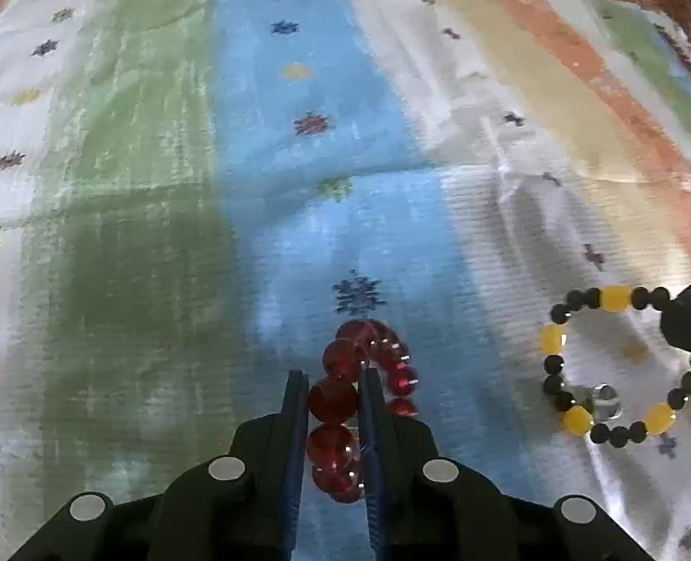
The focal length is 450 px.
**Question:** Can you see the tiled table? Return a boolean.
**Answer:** False

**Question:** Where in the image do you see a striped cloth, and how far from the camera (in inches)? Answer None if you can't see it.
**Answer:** [148, 174], 9 inches

